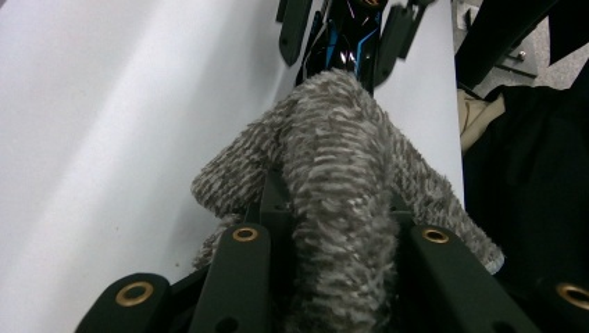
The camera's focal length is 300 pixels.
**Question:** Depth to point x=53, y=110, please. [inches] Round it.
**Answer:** 7

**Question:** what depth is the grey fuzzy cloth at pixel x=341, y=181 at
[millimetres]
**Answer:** 72

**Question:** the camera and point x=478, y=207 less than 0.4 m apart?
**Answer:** yes

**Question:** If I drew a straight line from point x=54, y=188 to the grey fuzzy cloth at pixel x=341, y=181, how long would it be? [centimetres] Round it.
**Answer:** 16

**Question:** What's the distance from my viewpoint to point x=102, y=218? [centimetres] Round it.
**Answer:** 16

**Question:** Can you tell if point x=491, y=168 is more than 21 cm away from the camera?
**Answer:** yes

